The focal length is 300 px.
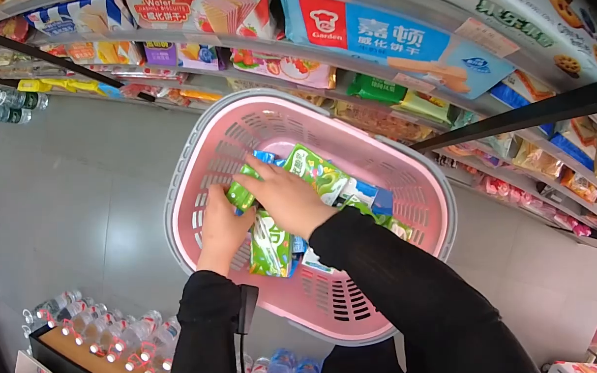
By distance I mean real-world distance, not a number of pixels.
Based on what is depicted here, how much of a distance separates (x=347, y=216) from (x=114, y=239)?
127.2cm

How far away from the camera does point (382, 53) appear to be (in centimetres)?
33.5

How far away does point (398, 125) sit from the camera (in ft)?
2.220

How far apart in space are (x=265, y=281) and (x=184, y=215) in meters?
0.174

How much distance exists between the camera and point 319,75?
0.520m

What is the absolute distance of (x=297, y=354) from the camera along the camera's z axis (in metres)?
1.190

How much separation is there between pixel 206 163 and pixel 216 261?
0.171m

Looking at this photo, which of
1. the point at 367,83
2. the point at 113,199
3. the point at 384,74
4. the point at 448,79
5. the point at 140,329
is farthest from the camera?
the point at 113,199

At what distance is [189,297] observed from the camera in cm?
32.8

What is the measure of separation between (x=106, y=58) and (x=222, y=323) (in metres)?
0.611

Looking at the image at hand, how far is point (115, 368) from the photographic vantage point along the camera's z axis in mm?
879

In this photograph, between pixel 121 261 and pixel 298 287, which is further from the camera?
pixel 121 261

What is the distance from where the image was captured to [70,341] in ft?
2.960

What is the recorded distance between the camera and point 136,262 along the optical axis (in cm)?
123.4

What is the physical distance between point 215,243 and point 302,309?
187 millimetres

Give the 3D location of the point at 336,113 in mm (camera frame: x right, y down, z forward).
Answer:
(98, -184, 741)

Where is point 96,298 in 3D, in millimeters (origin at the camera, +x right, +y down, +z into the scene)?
(-1052, 578, 1240)

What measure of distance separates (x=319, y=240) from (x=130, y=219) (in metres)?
1.112

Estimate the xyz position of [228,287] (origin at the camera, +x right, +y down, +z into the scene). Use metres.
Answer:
(-0.085, 0.124, 0.349)

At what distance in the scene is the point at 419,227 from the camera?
48.3cm

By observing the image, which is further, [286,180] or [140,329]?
[140,329]

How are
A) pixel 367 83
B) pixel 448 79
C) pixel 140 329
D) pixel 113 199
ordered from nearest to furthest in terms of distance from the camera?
1. pixel 448 79
2. pixel 367 83
3. pixel 140 329
4. pixel 113 199

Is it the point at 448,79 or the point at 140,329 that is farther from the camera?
the point at 140,329
